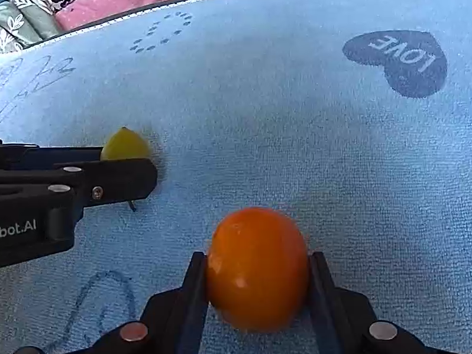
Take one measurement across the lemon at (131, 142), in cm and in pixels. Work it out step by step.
Physical span ~ 2.1 cm
Opposite edges: (104, 144), (148, 142)
Span in pixels = sqrt((148 - 104)**2 + (144 - 142)**2) = 44 px
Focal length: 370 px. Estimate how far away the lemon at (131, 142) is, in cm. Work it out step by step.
Depth = focal length * physical span / span in pixels = 370 * 2.1 / 44 = 17.7 cm
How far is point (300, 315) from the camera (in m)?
0.120
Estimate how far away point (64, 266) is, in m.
0.158
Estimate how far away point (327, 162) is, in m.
0.161
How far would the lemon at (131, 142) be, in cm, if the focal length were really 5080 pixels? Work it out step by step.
Depth = focal length * physical span / span in pixels = 5080 * 2.1 / 44 = 242.5 cm
